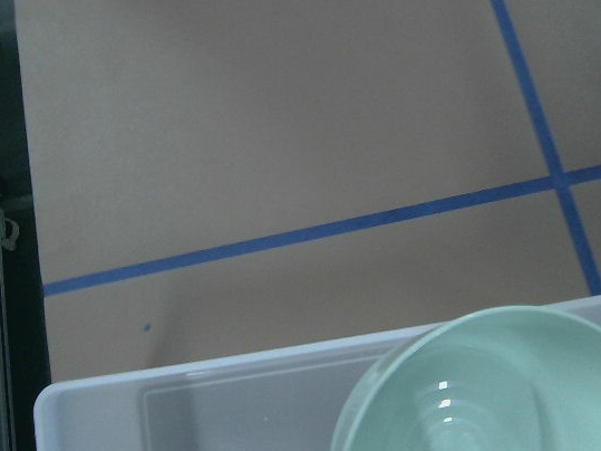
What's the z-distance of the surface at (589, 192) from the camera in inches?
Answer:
14.3
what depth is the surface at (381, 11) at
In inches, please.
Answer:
16.3
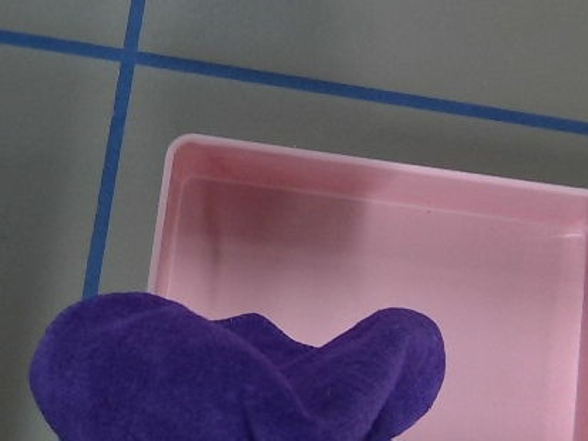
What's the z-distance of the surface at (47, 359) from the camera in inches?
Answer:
8.9
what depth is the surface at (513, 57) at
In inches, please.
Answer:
20.1
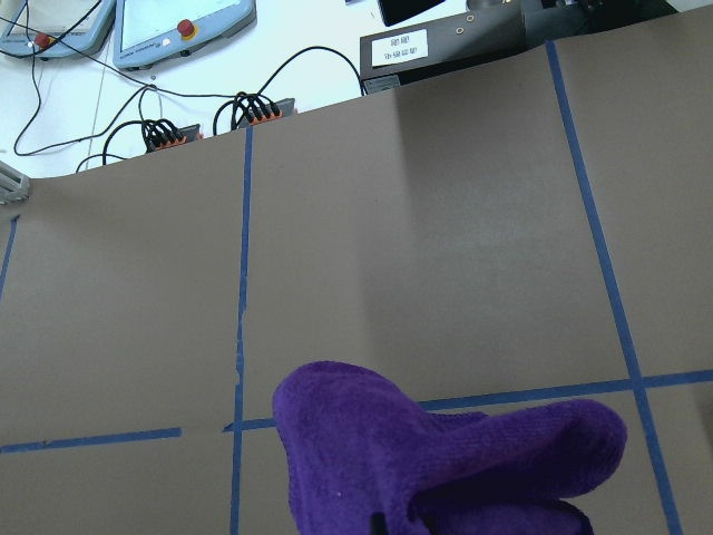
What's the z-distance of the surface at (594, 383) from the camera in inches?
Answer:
18.6
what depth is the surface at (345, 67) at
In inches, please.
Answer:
32.7
